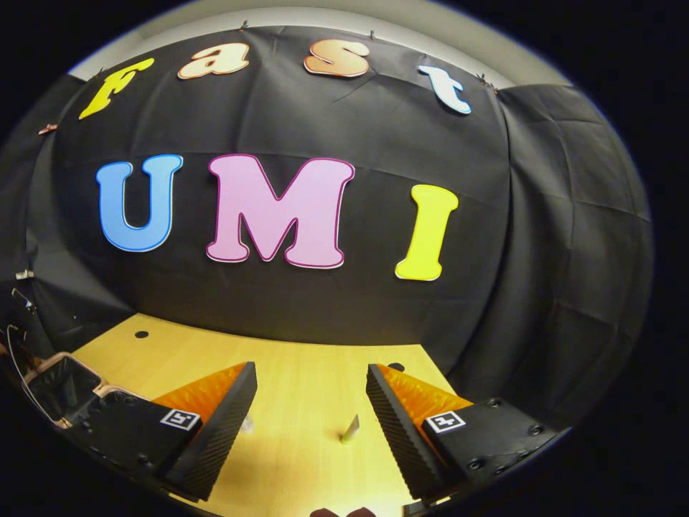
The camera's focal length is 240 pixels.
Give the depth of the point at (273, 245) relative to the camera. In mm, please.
It's roughly 538 mm from the lens.
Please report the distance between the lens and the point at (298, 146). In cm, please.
Depth: 47.9 cm.
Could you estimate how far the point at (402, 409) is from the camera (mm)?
I'd estimate 83 mm.
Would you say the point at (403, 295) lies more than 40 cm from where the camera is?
yes
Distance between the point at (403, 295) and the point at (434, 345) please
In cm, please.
Just about 31.9 cm.
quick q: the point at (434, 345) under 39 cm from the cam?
no
